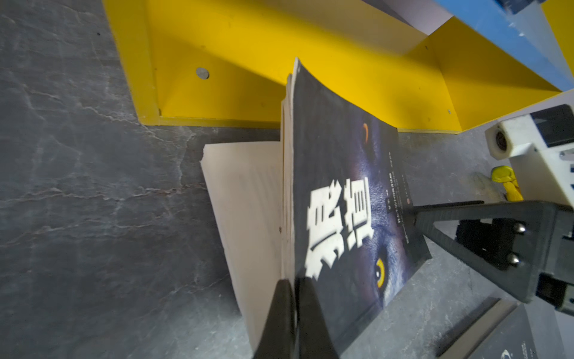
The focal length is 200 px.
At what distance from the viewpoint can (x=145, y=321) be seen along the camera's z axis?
0.117 m

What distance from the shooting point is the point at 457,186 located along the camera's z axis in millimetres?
346

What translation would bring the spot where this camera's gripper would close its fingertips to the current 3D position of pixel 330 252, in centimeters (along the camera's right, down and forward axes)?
(2.1, -1.5, 0.9)

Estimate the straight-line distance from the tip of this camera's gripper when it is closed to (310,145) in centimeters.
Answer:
7.0

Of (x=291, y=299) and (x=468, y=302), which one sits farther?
(x=468, y=302)

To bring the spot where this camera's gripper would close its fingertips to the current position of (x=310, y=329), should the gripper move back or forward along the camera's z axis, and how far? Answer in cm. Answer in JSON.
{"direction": "back", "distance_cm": 3.1}

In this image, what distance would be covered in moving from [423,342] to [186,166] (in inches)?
11.55

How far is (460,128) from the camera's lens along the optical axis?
0.381 metres

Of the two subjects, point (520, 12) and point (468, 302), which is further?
point (468, 302)

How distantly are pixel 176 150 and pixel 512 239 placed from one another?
255mm

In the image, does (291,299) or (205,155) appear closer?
(291,299)

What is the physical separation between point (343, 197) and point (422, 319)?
0.210 metres

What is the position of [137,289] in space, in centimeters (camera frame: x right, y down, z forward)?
(-9.1, 6.2, 11.9)

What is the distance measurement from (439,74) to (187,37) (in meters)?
0.450

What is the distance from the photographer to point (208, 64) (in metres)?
0.161

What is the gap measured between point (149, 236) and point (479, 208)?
24.1 cm

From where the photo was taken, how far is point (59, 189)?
113 millimetres

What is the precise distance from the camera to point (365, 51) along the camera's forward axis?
0.282m

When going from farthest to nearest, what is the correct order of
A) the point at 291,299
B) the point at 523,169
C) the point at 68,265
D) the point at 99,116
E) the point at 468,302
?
the point at 468,302
the point at 523,169
the point at 99,116
the point at 68,265
the point at 291,299

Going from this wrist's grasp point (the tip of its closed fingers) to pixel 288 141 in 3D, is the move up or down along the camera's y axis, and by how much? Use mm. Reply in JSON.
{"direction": "up", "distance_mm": 67}

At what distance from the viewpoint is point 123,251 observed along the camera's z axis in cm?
12.0

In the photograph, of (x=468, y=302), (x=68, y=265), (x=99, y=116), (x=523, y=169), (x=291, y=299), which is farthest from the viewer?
(x=468, y=302)

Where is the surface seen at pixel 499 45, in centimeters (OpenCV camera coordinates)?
(14.7, -8.6, 14.1)

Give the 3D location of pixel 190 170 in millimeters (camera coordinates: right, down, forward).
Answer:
(-73, -4, 148)

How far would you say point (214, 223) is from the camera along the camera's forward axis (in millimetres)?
147

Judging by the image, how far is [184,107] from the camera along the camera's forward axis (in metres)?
0.144

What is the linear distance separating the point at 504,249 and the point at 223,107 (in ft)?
0.788
